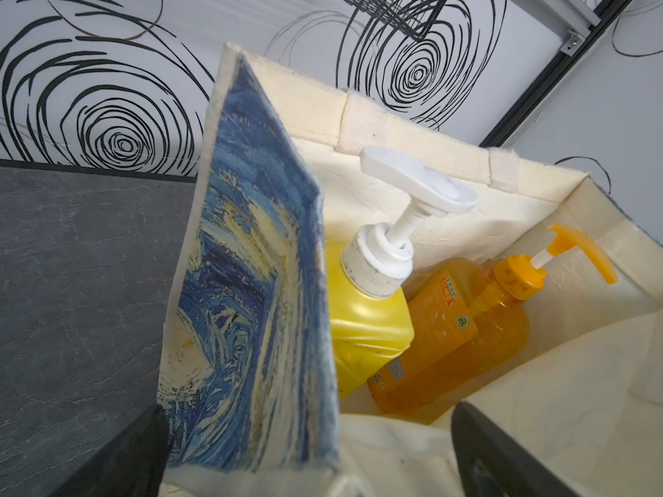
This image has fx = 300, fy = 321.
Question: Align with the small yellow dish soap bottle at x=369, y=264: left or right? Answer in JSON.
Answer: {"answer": "right"}

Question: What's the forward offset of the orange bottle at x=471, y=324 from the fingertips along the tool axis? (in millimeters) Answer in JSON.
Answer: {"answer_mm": 145}

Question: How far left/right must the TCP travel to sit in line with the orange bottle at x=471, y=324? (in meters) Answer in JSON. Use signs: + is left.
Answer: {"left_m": -0.144}

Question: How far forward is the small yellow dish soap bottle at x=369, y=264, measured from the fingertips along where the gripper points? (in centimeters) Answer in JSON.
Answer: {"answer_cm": 6.8}

